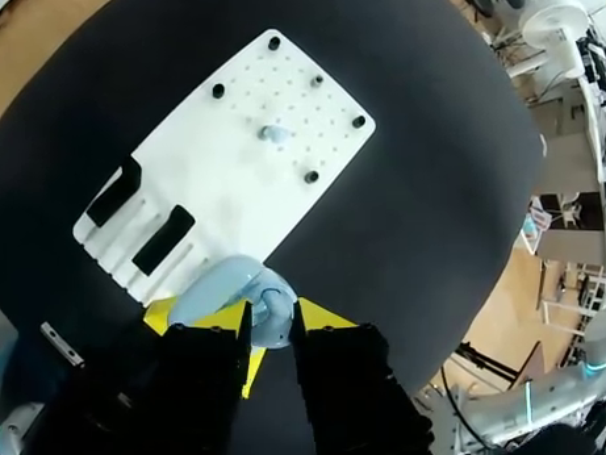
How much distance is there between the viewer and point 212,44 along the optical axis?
231mm

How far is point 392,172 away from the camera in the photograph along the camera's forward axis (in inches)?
11.78

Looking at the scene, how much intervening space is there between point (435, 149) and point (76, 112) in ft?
1.377

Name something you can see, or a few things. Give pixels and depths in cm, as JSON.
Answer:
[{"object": "light-blue earbud case", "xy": [218, 286], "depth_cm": 10.1}]

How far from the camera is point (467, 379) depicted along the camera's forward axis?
138.5 centimetres

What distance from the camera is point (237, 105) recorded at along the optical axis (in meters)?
0.240

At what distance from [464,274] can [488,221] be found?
0.091m

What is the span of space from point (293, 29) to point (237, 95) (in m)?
0.111

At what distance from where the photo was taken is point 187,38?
0.730ft

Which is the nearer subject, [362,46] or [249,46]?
[249,46]

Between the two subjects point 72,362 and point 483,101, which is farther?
point 483,101

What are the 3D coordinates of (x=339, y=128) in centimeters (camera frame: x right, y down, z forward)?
(3.9, -10.1, 27.2)

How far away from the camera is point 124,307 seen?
0.224 meters

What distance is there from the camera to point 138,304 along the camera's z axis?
0.228 m

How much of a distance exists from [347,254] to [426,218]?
0.115 meters

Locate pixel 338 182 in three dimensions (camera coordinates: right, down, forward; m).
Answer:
(0.036, -0.046, 0.280)

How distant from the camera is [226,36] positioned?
23.5cm
